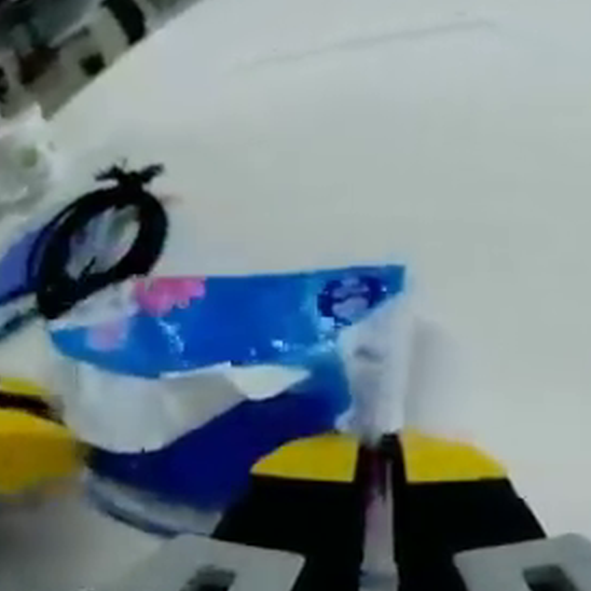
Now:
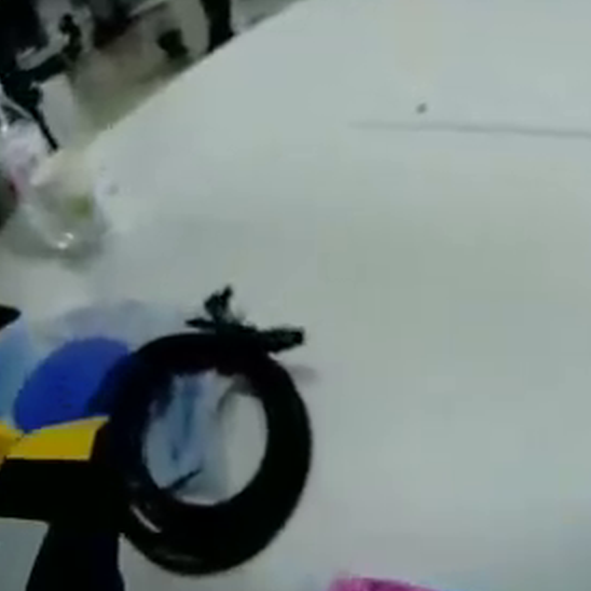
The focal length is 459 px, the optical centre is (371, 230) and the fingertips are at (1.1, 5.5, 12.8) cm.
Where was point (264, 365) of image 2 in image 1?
[141, 195]
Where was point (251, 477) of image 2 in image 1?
[128, 253]
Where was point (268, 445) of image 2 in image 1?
[139, 235]
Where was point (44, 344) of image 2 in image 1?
out of view
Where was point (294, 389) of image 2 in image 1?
[159, 205]
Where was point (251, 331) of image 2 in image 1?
[134, 175]
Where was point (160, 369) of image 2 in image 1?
[79, 215]
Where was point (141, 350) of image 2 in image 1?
[63, 213]
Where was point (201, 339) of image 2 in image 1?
[105, 192]
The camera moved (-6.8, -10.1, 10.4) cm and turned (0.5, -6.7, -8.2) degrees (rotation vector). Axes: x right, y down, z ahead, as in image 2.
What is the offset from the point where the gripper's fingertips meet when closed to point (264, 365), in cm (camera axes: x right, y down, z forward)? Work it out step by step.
Match in image 1: (141, 195)
Lens distortion: too large to triangulate
Depth ≈ 19.3 cm
Right of the camera ≈ -4.8 cm
Down from the camera ≈ 6.0 cm
Offset = (right, down, depth) - fingertips = (-4.8, 6.0, 19.3) - (1.1, 5.5, 12.8) = (-5.9, 0.5, 6.5) cm
Would the fingertips close on that exact spot? no
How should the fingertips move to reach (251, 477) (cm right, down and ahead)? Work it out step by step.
Match in image 1: (128, 253)
Lens distortion: too large to triangulate
Depth ≈ 16.2 cm
Right of the camera ≈ -4.9 cm
Down from the camera ≈ 10.0 cm
Offset = (right, down, depth) - fingertips = (-4.9, 10.0, 16.2) - (1.1, 5.5, 12.8) = (-6.0, 4.5, 3.4) cm
Would the fingertips close on that exact spot? no
